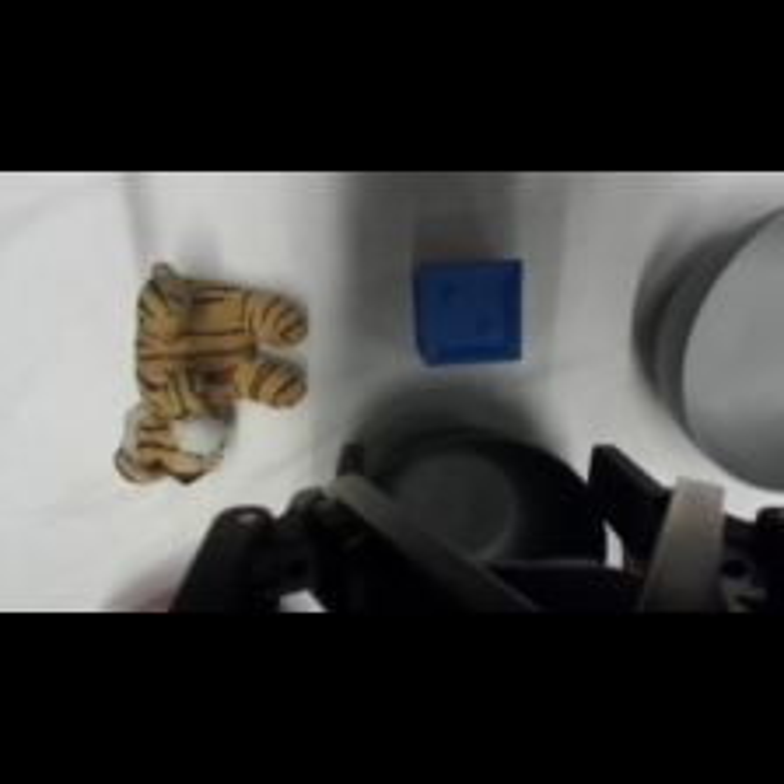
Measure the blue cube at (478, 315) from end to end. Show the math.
True span ≈ 5.6 cm
Opposite edges: (418, 315), (519, 315)
Span in pixels = 519 - 418 = 101 px
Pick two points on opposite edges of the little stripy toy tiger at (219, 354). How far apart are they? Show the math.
True span ≈ 11.1 cm
Opposite edges: (203, 473), (228, 289)
Span in pixels = sqrt((228 - 203)^2 + (473 - 289)^2) = 186 px
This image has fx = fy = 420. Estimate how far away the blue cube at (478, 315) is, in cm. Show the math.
Distance = focal length * true span / span in pixels = 420 * 5.6 / 101 = 23.3 cm
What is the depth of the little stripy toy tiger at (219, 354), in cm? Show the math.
Distance = focal length * true span / span in pixels = 420 * 11.1 / 186 = 25.1 cm
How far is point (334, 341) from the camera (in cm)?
28.5
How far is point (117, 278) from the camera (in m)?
0.268
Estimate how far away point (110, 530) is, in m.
0.316
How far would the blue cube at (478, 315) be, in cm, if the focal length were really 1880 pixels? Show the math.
Distance = focal length * true span / span in pixels = 1880 * 5.6 / 101 = 104.2 cm
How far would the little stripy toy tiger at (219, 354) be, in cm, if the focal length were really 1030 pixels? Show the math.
Distance = focal length * true span / span in pixels = 1030 * 11.1 / 186 = 61.5 cm
